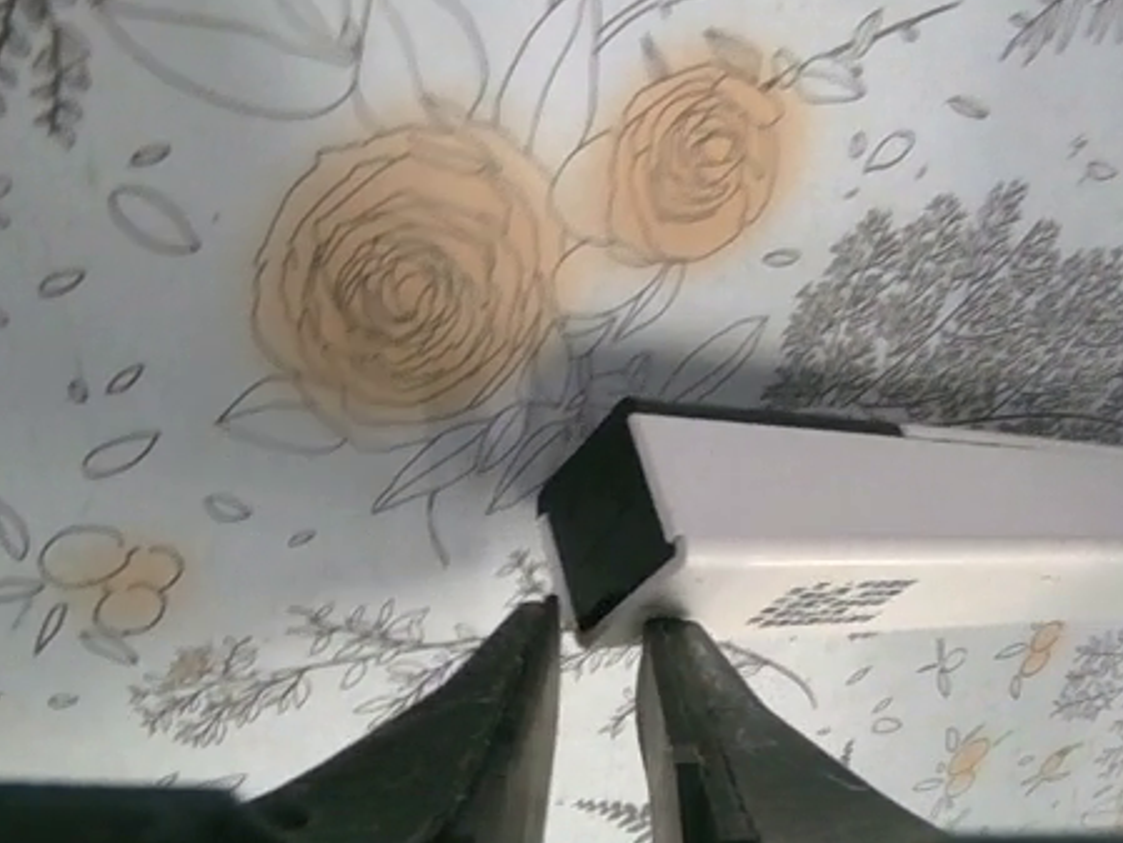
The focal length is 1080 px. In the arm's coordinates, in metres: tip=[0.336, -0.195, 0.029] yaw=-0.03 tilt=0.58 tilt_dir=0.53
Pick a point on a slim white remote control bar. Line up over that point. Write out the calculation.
Slim white remote control bar: at (951, 509)
Spot straight below the gripper: (537, 567)
Offset right in the image ≈ 0.054 m
Offset up in the image ≈ 0.012 m
Image right, in the arm's axes = (cos(yaw), sin(yaw)) = (cos(-0.03), sin(-0.03)) = (1.000, -0.030)
Image up, in the arm's axes = (-sin(yaw), cos(yaw)) = (0.030, 1.000)
Move = offset right × image right + offset up × image up = 0.054 × (1.000, -0.030) + 0.012 × (0.030, 1.000) = (0.054, 0.010) m
Goal = tip + move = (0.336, -0.195) + (0.054, 0.010) = (0.390, -0.185) m
Length of the move = √(0.054² + 0.010²) = 0.055 m
Lined up to begin with (within 0.02 m)? 0.055 ≥ 0.02, so no
